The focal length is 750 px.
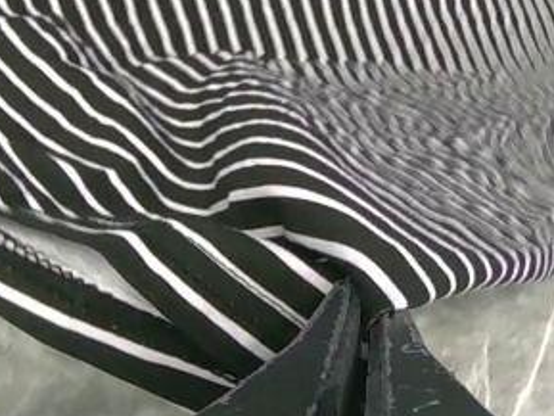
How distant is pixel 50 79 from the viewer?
0.278m

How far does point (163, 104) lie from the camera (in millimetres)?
288

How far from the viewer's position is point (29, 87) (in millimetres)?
274

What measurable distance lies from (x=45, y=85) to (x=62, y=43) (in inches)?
0.77

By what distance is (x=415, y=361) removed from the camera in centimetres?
10.0

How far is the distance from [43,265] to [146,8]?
0.372ft

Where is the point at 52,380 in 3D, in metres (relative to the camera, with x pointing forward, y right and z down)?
(0.295, -0.082, 0.064)

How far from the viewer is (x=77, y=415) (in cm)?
29.7

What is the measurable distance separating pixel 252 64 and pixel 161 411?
0.144 meters

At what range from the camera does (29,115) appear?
269 millimetres

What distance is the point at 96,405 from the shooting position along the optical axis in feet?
0.985

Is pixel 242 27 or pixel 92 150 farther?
pixel 242 27

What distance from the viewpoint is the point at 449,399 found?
87 mm

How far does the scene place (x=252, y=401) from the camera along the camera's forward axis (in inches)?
3.50

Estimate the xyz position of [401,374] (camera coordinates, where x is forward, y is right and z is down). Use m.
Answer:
(0.095, 0.016, 0.022)

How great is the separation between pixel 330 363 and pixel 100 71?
21.1 cm

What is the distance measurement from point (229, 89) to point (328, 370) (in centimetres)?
20.9

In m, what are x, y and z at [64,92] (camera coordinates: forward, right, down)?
(0.277, -0.073, -0.040)

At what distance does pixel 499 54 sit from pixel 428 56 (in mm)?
46
